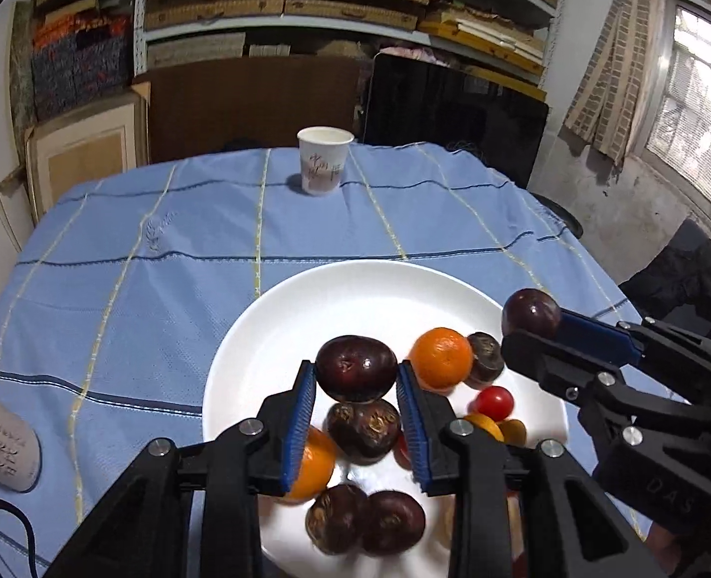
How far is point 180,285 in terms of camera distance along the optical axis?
0.848 ft

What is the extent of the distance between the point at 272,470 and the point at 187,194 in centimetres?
41.6

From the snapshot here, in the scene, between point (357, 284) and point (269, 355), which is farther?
point (357, 284)

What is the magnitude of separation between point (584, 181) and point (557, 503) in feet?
5.632

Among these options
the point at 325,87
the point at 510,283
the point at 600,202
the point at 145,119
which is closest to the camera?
the point at 510,283

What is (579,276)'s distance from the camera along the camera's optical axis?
356 millimetres

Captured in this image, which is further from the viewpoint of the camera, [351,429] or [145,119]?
[145,119]

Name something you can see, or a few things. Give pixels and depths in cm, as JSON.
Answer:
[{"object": "paper cup", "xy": [323, 160], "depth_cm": 36.5}, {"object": "white plate", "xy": [280, 335], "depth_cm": 21.8}, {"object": "blue-clothed bench", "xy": [135, 285], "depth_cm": 25.0}, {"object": "dark purple fruit", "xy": [356, 368], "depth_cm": 10.4}]

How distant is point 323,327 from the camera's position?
0.777 feet

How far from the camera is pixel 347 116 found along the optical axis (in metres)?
1.113

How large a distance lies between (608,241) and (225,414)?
166.2 centimetres

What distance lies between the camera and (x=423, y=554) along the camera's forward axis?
5.11 inches

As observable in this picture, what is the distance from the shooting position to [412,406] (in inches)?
3.58

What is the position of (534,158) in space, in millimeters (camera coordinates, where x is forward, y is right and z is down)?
(1402, 1007, -740)

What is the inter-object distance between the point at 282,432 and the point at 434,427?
4.3 cm

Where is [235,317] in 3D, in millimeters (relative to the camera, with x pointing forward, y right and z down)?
(246, -102, 24)

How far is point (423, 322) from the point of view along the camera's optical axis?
0.257 meters

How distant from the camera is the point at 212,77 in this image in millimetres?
843
